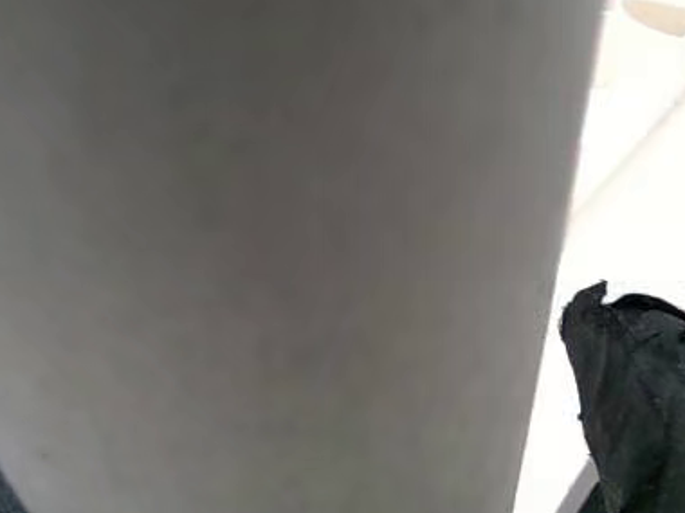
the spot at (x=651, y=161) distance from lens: 274 mm
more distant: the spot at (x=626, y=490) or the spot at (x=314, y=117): the spot at (x=626, y=490)
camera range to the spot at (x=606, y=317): 89 mm
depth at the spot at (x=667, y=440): 73 mm
